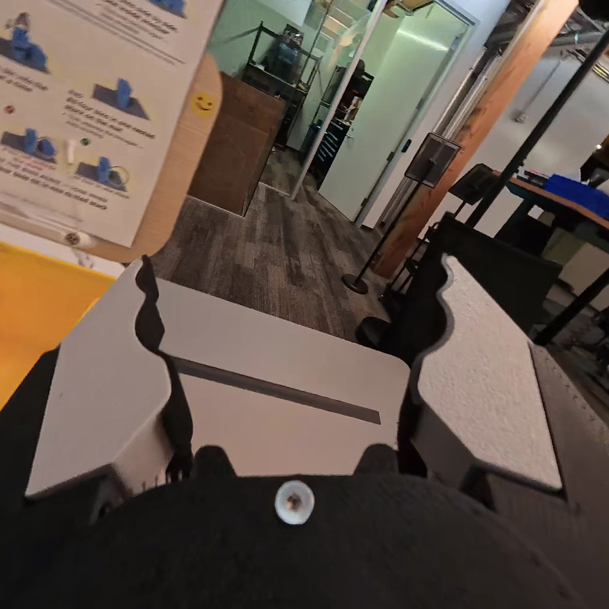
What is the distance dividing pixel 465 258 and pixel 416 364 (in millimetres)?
820

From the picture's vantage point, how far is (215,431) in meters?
0.388

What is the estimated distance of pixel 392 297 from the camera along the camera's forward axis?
260.6 centimetres

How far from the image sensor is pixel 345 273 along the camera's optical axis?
2811mm

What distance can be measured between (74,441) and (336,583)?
0.171 ft

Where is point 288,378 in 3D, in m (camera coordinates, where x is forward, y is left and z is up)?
(0.503, 0.024, -0.106)

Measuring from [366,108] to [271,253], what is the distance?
2.942 m

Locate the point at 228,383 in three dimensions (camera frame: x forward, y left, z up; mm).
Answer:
(447, 100, -101)

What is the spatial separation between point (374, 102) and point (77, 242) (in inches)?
182.08

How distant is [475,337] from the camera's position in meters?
0.087

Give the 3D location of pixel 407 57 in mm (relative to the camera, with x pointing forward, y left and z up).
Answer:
(3620, -1222, 2933)

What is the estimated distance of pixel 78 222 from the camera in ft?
1.024

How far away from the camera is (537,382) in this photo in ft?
0.249

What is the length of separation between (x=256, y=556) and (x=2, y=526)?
0.041 meters

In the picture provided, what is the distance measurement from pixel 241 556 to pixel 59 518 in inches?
1.21

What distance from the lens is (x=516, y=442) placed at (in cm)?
6.5

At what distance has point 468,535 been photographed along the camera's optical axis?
0.166ft

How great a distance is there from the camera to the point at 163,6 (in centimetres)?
28.0
